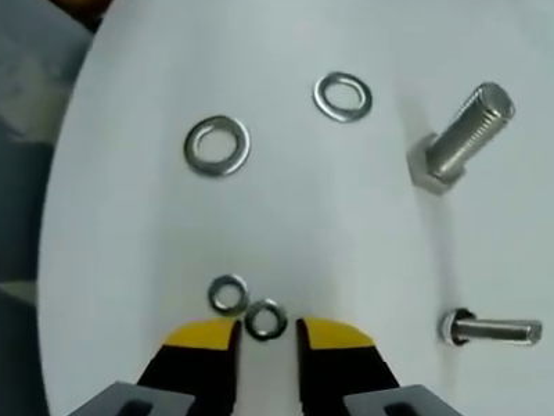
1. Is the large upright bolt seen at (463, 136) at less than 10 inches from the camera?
yes
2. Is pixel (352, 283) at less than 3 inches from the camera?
no
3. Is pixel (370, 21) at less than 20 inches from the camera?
yes
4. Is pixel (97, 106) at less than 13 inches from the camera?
yes
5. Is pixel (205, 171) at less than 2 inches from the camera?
no
